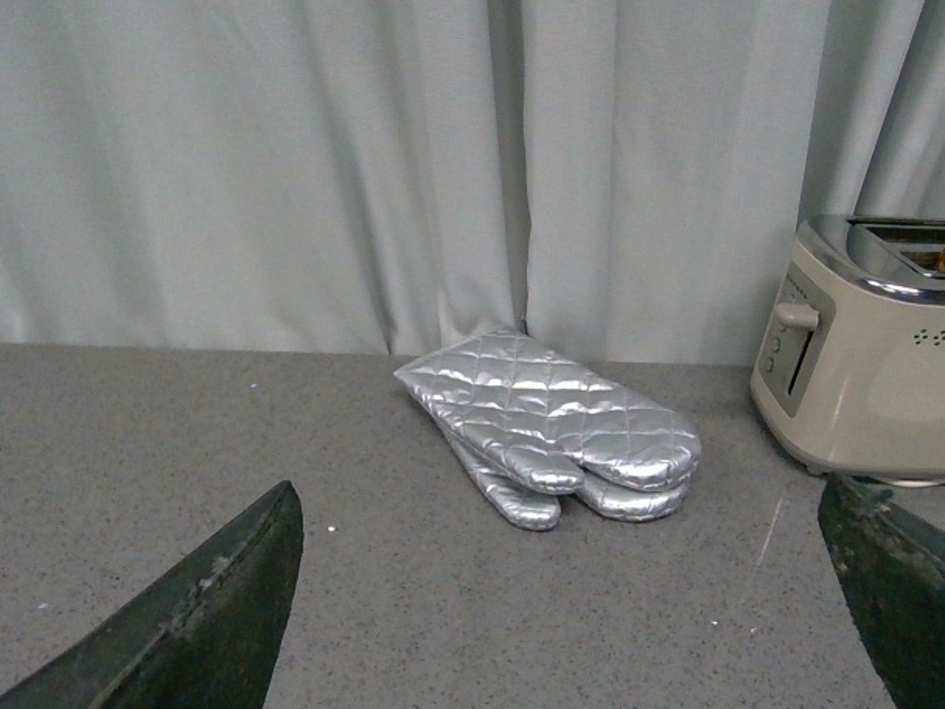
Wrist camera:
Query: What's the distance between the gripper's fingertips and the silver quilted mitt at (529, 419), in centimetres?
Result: Around 44.9 cm, I'd say.
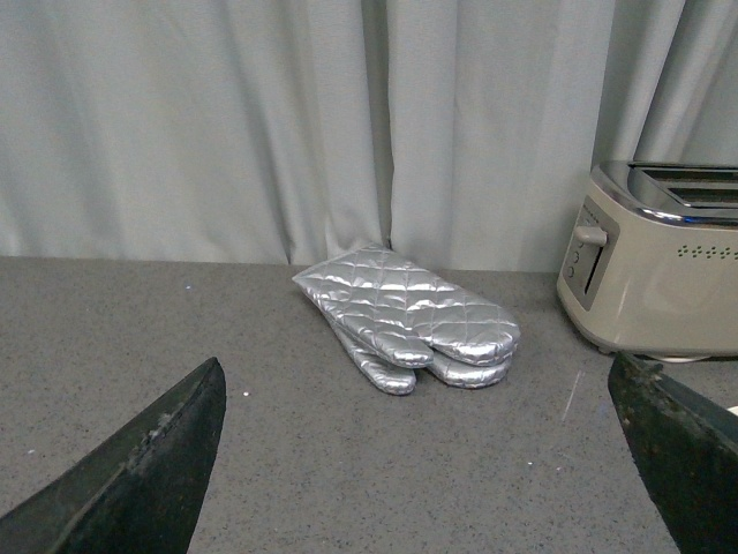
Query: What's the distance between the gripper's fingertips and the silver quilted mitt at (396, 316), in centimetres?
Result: Around 44.2 cm, I'd say.
